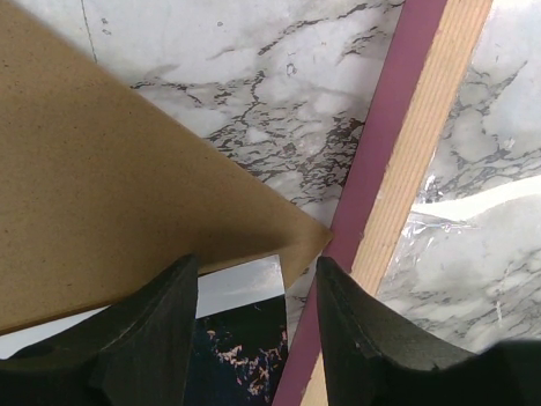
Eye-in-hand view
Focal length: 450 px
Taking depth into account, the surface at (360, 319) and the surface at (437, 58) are eight centimetres apart.
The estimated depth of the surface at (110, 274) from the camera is fifteen centimetres.
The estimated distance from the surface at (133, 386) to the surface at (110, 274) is seven centimetres.
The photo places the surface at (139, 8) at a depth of twelve centimetres.
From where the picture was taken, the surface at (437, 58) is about thirteen centimetres away.
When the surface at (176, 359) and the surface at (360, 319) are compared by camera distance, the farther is the surface at (176, 359).
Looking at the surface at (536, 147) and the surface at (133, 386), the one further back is the surface at (536, 147).
